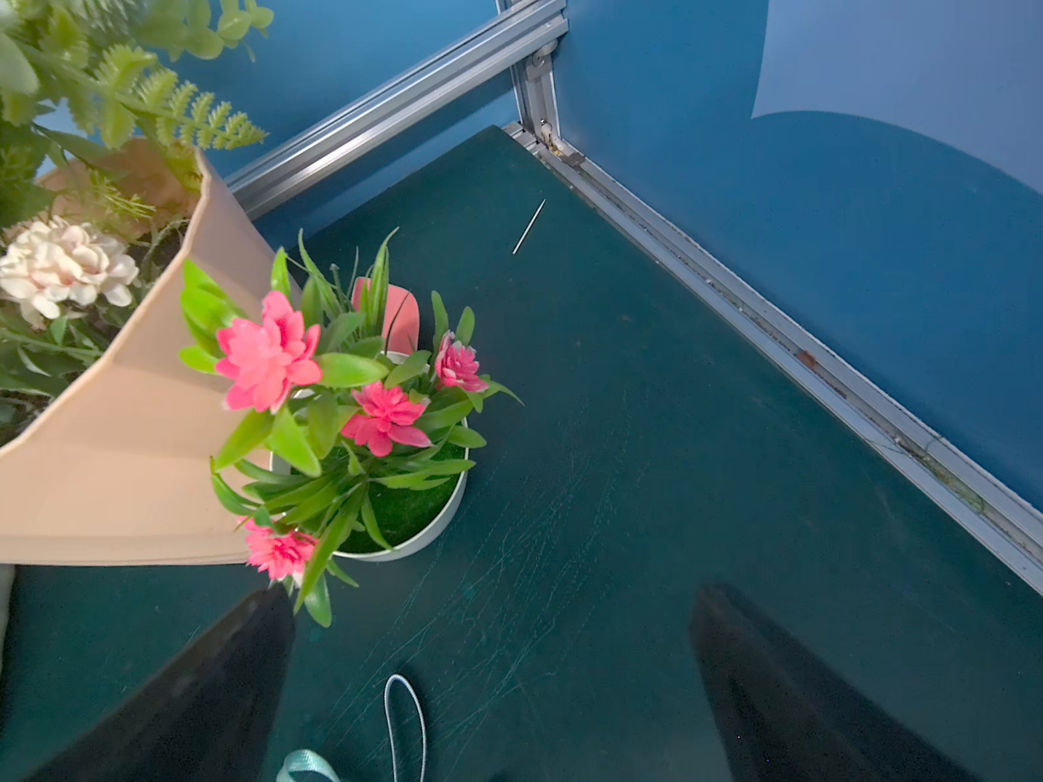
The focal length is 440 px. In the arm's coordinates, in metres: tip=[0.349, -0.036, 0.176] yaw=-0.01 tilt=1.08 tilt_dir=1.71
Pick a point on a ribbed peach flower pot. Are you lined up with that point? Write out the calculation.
Ribbed peach flower pot: pixel (96, 490)
Spot straight below the gripper: (570, 665)
Gap right in the image: about -0.166 m
Gap up in the image: about 0.048 m
Image right, in the arm's axes = (cos(yaw), sin(yaw)) = (cos(-0.01), sin(-0.01)) = (1.000, -0.010)
Image up, in the arm's axes = (-sin(yaw), cos(yaw)) = (0.010, 1.000)
Move = gap right * image right + gap up * image up = -0.166 * (1.000, -0.010) + 0.048 * (0.010, 1.000) = (-0.166, 0.050) m
Goal = tip + move = (0.349, -0.036) + (-0.166, 0.050) = (0.183, 0.014) m
Length of the move = sqrt((-0.166)^2 + 0.050^2) = 0.173 m
Lined up (within 0.02 m)? 0.173 >= 0.02, so no
